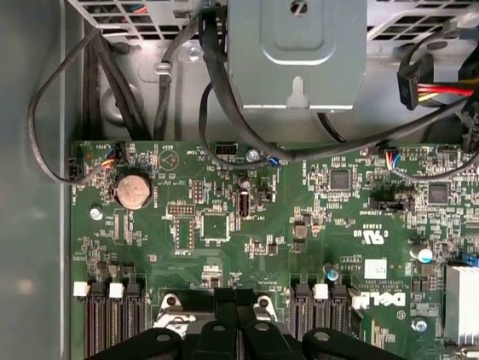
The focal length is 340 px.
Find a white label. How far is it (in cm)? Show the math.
Position in the image: (374, 266)
Edges: (365, 269), (386, 269)
Size in pixels = 386 - 365 = 21 px
True size ≈ 1.3 cm
Distance = focal length × true size / size in pixels = 340 × 1.3 / 21 = 21.0 cm
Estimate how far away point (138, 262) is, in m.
0.20
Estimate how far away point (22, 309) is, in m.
0.16
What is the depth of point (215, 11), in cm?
14.0
